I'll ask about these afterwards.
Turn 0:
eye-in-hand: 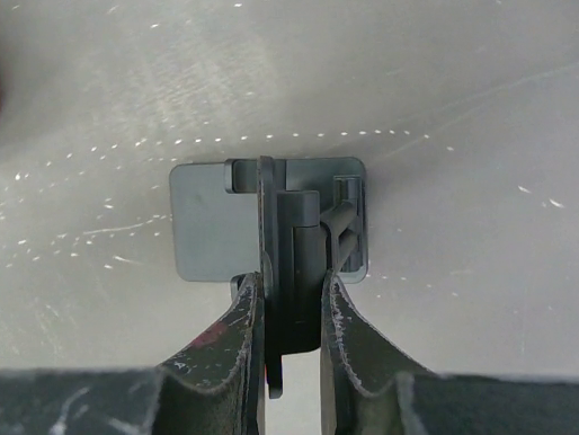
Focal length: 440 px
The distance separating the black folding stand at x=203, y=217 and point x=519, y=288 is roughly 205 mm.
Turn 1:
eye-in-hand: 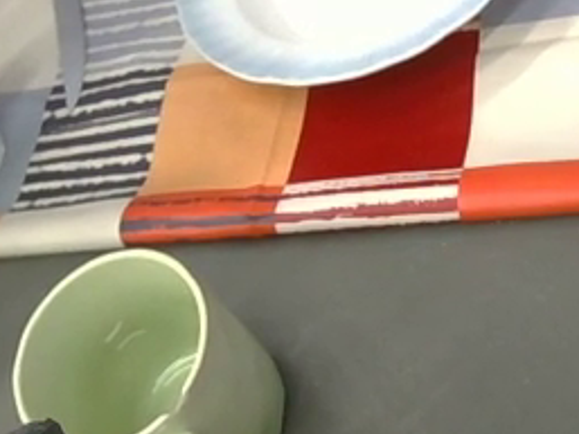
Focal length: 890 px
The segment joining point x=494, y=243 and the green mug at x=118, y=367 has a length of 180 mm.
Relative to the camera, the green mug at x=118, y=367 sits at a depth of 400 mm.
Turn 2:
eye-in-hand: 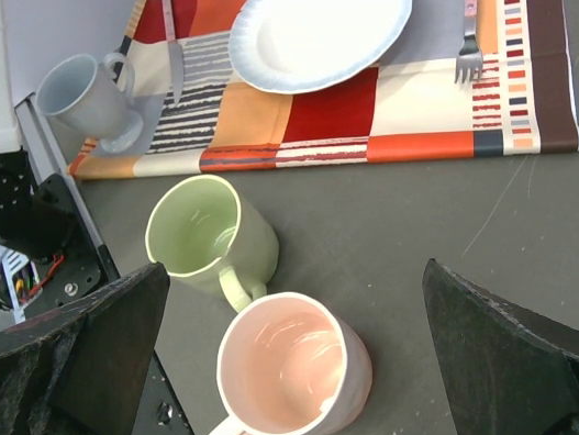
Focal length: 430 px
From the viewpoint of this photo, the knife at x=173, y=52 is 588 mm away.
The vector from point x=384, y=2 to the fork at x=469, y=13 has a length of 87 mm.
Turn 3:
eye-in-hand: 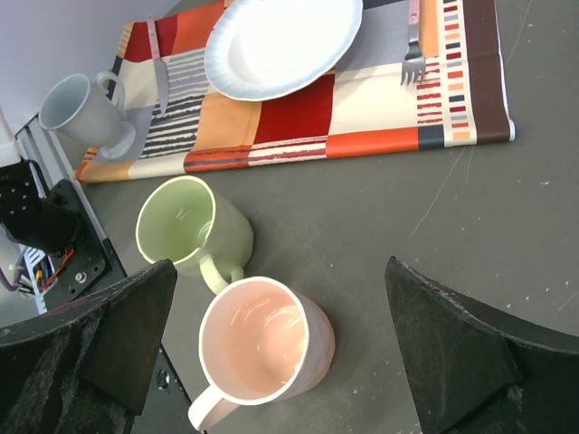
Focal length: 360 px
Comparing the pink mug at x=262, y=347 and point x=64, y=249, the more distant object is point x=64, y=249.
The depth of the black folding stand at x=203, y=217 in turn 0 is 273 mm.
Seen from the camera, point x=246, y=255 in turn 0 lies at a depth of 275 mm.
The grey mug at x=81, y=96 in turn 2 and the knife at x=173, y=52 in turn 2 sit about 171 mm from each other.
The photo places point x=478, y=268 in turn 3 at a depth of 295 mm.
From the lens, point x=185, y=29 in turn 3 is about 565 mm away.
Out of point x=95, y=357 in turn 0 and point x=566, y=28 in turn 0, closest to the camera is point x=566, y=28 in turn 0.
